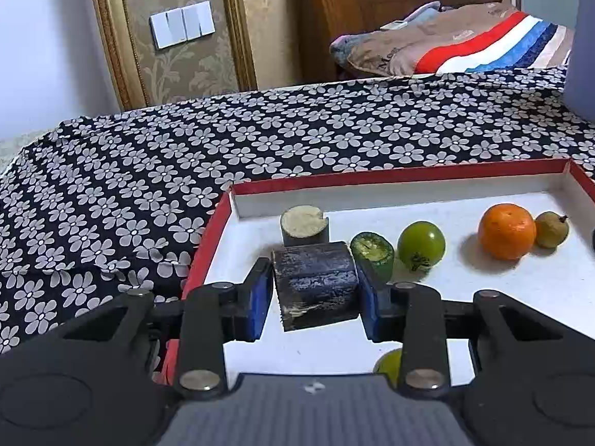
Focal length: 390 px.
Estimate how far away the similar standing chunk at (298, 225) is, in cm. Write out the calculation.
Actual size ≈ 3.3 cm
Endpoints: (281, 227), (328, 222)
Size in the image = √((328 - 281)² + (227 - 222)²) = 47 px
Distance from the camera = focal length · actual size / size in the image = 390 · 3.3 / 47 = 27.4 cm
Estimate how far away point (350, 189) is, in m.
0.317
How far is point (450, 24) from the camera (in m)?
1.312
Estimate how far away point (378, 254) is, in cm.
24.8
